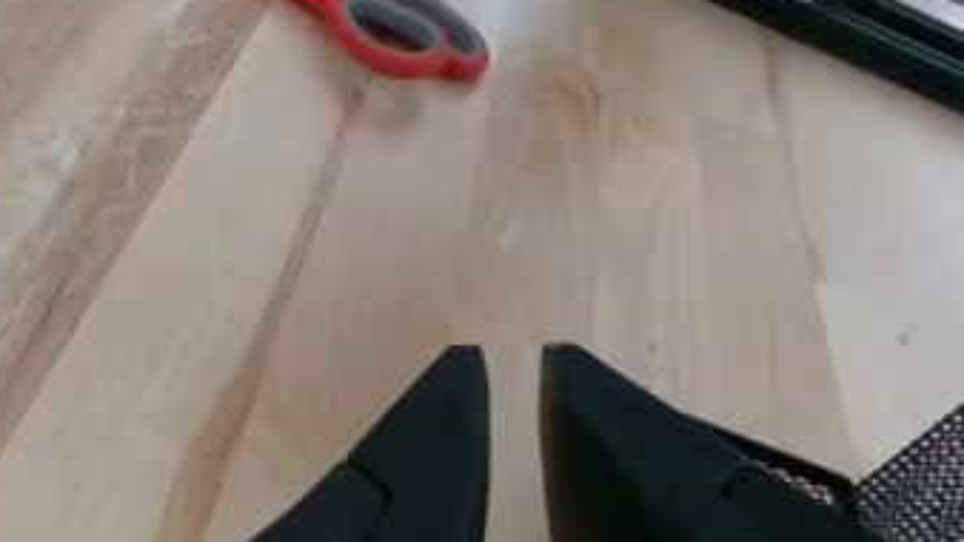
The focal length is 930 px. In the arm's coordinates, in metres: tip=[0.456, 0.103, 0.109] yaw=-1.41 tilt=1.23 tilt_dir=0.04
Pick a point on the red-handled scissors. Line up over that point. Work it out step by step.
Red-handled scissors: pixel (395, 24)
Spot straight below the gripper: below the image
Error right in the image ≈ 0.010 m
Error up in the image ≈ 0.250 m
Image right, in the arm's axes = (cos(yaw), sin(yaw)) = (cos(-1.41), sin(-1.41)) = (0.160, -0.987)
Image up, in the arm's axes = (-sin(yaw), cos(yaw)) = (0.987, 0.160)
Move = error right · image right + error up · image up = 0.010 · (0.160, -0.987) + 0.250 · (0.987, 0.160) = (0.248, 0.030) m
New position = tip + move = (0.456, 0.103) + (0.248, 0.030) = (0.704, 0.133) m
Distance to move = √(0.248² + 0.030²) = 0.250 m
Lined up before the move (within 0.02 m)? 0.250 ≥ 0.02, so no
